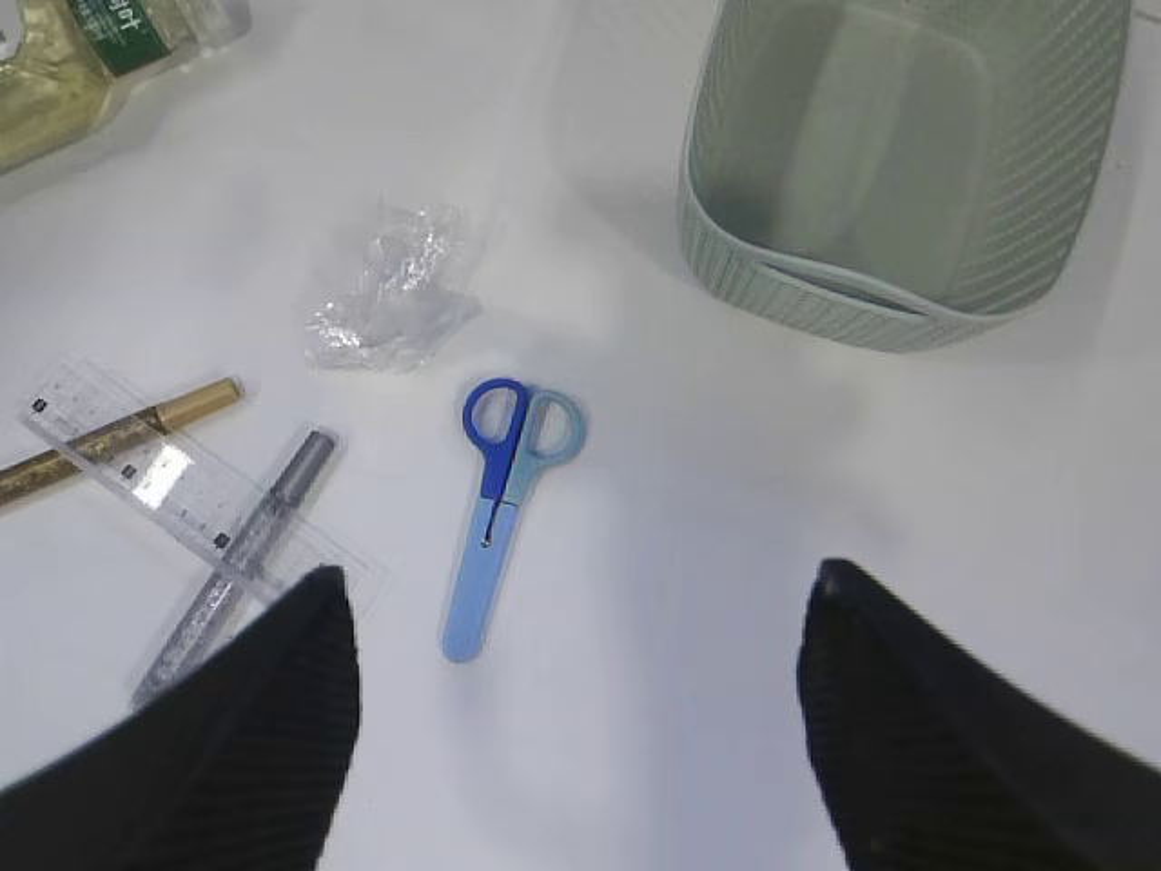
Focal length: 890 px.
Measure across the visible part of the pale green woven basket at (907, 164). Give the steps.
True span ≈ 16.1 cm
Edge pixels: (679, 176), (1098, 176)
Apparent span = 1098 − 679 = 419 px
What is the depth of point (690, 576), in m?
0.39
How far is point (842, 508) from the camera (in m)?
0.40
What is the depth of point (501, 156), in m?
0.44
